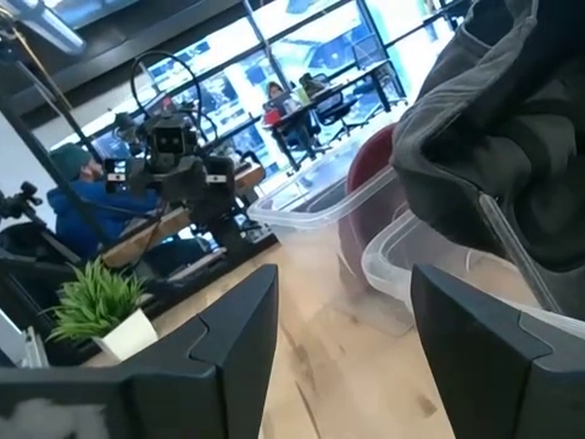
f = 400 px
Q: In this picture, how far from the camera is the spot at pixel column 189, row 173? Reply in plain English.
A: From the lens, the spot at pixel column 189, row 173 is about 57.9 cm away.
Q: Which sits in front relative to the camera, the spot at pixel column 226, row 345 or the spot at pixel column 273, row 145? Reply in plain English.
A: Of the spot at pixel column 226, row 345 and the spot at pixel column 273, row 145, the camera is closer to the spot at pixel column 226, row 345.
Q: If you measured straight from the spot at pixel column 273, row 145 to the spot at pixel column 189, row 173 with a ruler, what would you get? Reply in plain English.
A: A straight line from the spot at pixel column 273, row 145 to the spot at pixel column 189, row 173 would be 397.1 cm long.
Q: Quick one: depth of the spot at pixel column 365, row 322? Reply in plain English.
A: The distance between the lens and the spot at pixel column 365, row 322 is 41.4 cm.
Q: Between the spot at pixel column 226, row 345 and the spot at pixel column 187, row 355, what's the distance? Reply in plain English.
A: The vector from the spot at pixel column 226, row 345 to the spot at pixel column 187, row 355 has a length of 0.6 cm.
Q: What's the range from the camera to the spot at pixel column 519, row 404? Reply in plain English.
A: The spot at pixel column 519, row 404 is at a depth of 5.9 cm.
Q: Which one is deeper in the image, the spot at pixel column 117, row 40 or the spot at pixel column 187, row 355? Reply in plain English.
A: Depth comparison of the spot at pixel column 187, row 355 and the spot at pixel column 117, row 40: the farther is the spot at pixel column 117, row 40.
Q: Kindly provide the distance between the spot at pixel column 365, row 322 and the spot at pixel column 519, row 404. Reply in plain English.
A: From the spot at pixel column 365, row 322 to the spot at pixel column 519, row 404 it is 36.7 cm.
